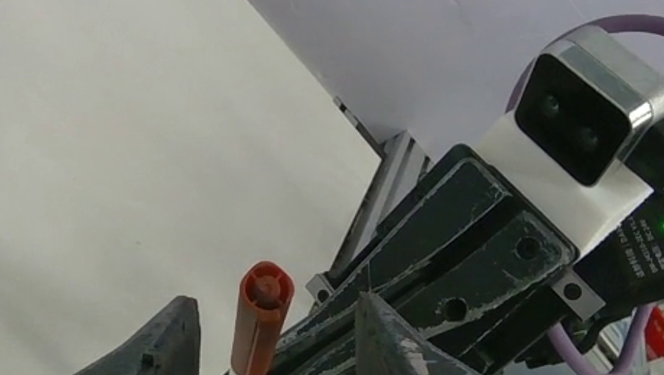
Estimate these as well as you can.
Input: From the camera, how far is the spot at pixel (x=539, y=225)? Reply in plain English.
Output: 8.6 inches, roughly.
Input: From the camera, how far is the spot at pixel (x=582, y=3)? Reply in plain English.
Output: 24.6 inches, roughly.
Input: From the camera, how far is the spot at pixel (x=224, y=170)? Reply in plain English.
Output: 19.9 inches, roughly.
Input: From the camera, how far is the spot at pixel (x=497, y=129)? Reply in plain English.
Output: 9.7 inches, roughly.
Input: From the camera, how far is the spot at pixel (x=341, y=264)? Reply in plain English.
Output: 22.3 inches, roughly.
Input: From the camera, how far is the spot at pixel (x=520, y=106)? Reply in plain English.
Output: 9.3 inches, roughly.
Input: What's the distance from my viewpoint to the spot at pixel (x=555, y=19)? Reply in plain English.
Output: That's 25.1 inches.
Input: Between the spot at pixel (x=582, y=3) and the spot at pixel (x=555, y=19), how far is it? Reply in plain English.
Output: That's roughly 1.1 inches.
